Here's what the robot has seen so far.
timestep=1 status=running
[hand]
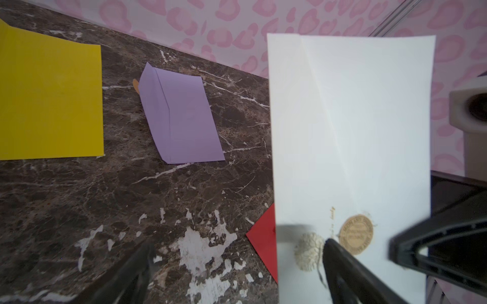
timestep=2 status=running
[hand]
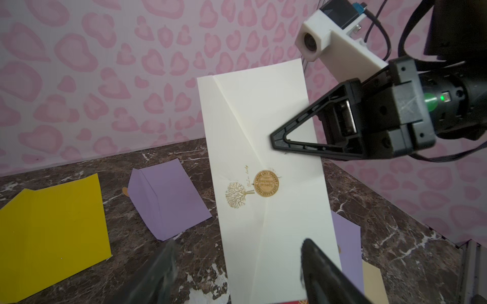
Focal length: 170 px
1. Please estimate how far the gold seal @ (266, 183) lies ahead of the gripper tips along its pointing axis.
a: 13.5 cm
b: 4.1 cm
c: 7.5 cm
c
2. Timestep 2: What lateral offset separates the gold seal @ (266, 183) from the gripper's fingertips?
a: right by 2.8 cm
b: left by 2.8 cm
a
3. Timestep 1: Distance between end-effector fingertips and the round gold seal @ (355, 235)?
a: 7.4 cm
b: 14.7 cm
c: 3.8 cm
a
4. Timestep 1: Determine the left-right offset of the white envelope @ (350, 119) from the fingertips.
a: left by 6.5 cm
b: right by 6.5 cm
b
